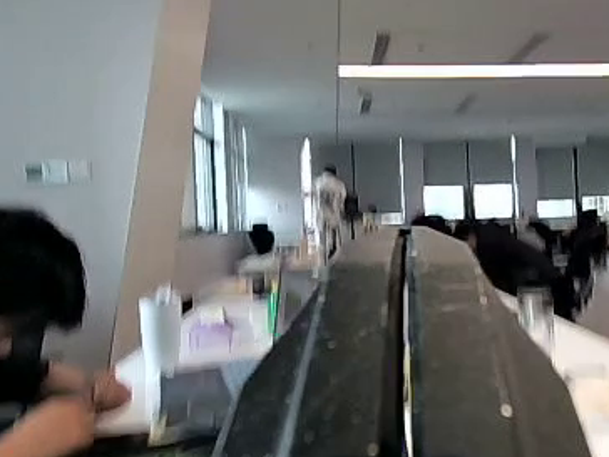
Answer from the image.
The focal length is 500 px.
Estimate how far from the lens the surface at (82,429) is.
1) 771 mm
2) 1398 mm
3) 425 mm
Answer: 1
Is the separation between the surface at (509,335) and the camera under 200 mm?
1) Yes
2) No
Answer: 1
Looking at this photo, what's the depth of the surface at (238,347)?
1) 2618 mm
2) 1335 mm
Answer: 2
